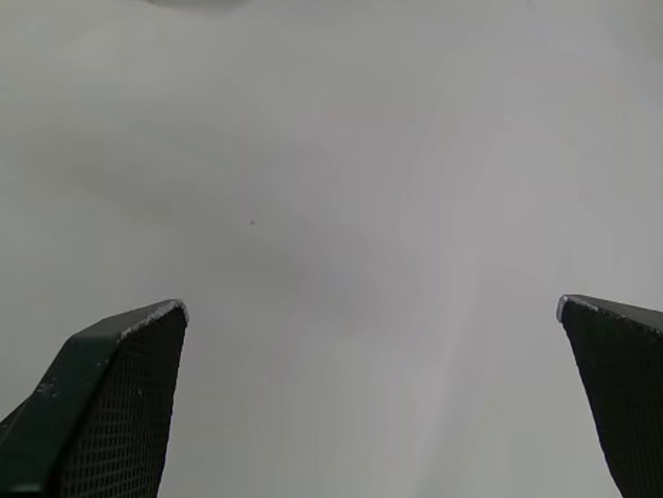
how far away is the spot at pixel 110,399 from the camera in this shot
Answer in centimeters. about 6.6 cm
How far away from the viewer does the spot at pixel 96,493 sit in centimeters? about 6.1 cm
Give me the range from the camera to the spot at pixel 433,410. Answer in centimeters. about 18.7 cm
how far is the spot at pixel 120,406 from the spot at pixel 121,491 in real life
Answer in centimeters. about 1.1 cm
